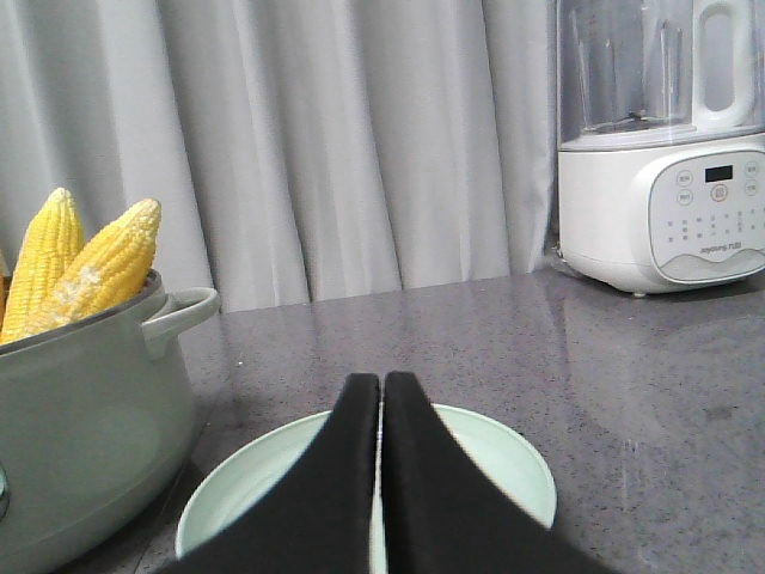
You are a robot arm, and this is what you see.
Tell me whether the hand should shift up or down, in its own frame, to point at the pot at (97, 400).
down
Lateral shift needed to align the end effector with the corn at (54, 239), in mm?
left 235 millimetres
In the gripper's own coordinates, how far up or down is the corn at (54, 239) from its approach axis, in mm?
down 64 millimetres
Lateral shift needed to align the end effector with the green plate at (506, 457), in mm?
right 77 millimetres
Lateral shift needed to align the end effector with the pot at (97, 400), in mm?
left 146 millimetres
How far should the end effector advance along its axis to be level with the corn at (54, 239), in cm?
32.3 centimetres
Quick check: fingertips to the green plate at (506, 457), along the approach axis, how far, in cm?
18.2 centimetres
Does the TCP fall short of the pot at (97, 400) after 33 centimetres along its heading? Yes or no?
no
